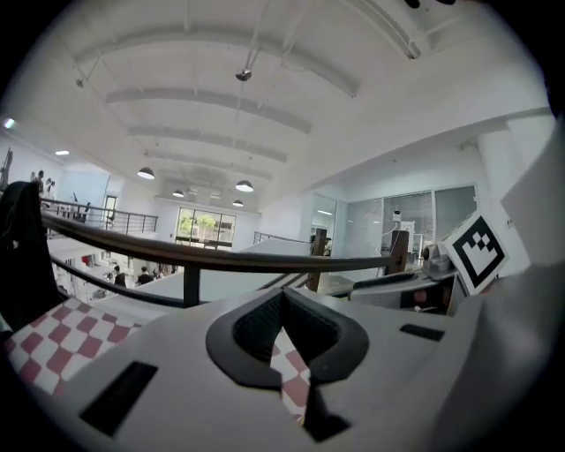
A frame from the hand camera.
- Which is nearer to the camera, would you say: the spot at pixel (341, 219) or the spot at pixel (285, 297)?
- The spot at pixel (285, 297).
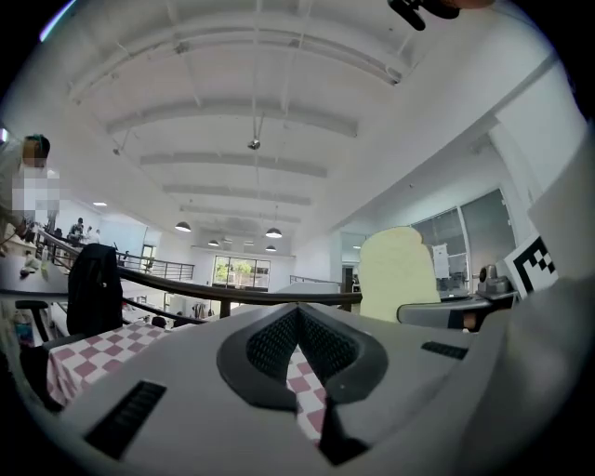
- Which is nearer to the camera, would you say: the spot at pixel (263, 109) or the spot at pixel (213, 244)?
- The spot at pixel (263, 109).
